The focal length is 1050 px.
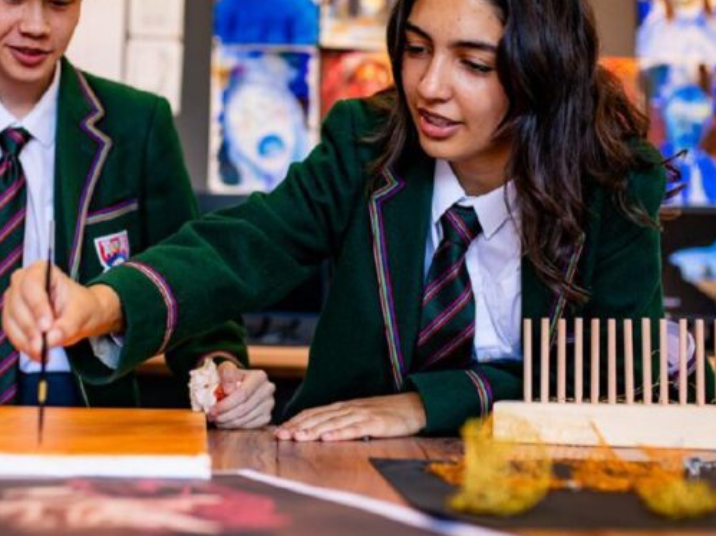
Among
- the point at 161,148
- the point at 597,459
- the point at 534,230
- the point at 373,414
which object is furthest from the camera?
the point at 161,148

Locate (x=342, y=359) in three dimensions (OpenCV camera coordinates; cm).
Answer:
(-2, 13, 154)

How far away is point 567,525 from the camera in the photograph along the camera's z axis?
0.66m

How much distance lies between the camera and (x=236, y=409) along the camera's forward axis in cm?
129

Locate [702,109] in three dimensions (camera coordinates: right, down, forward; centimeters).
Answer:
(115, -53, 356)

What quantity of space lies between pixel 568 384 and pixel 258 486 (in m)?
0.99

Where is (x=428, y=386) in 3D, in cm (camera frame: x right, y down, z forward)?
(8, 14, 129)

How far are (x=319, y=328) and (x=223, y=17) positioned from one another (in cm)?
211

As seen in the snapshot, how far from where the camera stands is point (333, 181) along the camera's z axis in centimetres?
156

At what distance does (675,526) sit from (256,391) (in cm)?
71

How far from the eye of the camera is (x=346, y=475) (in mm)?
869

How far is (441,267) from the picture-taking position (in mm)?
1505

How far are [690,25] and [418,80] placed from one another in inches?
95.9

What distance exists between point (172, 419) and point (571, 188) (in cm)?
67

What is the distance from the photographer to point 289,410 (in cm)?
157

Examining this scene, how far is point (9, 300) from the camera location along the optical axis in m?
1.03

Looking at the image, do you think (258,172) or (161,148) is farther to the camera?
(258,172)

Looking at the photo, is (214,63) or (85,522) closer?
(85,522)

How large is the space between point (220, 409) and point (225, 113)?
7.41 feet

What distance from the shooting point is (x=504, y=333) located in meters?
1.50

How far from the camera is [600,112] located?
5.11 ft

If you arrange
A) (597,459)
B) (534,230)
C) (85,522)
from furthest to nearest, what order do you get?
1. (534,230)
2. (597,459)
3. (85,522)

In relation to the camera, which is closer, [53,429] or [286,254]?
[53,429]
